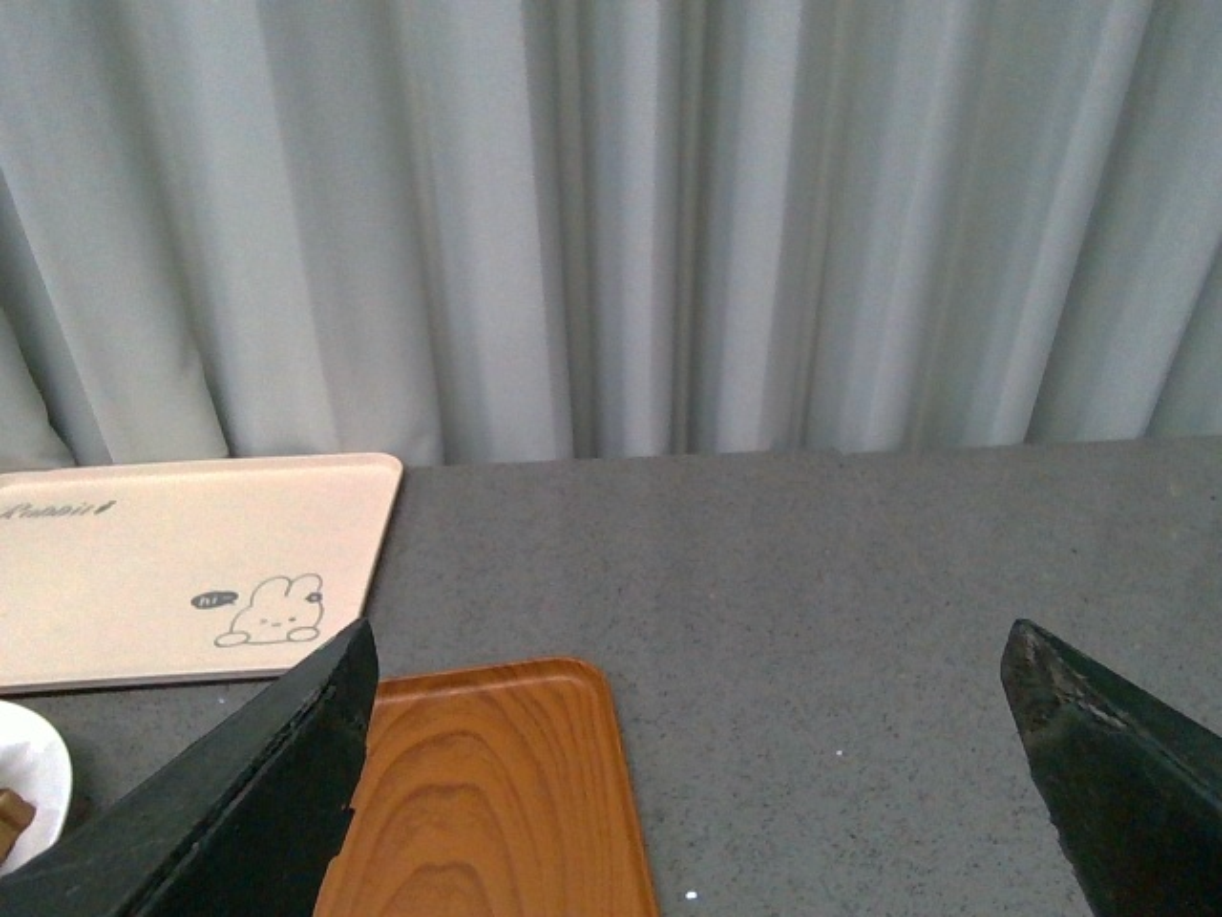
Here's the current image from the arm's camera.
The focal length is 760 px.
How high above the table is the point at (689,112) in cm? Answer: 29.9
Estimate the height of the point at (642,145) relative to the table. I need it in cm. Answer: 27.7
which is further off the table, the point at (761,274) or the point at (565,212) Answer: point at (565,212)
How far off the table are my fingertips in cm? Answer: 28.4
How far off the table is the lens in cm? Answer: 35.3
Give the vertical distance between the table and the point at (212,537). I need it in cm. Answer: 0.0
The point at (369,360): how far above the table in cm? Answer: 11.0
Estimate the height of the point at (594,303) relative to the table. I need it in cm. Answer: 14.3
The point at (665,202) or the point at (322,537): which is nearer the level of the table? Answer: point at (322,537)
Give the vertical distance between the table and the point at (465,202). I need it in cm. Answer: 23.8
